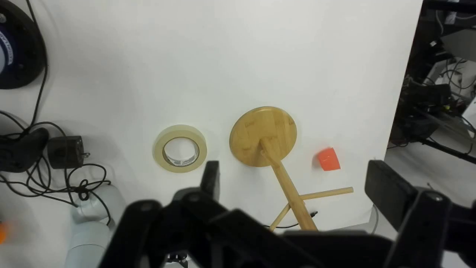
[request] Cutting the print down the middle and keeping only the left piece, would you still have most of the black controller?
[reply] Yes.
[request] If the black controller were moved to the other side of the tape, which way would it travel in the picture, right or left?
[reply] Right.
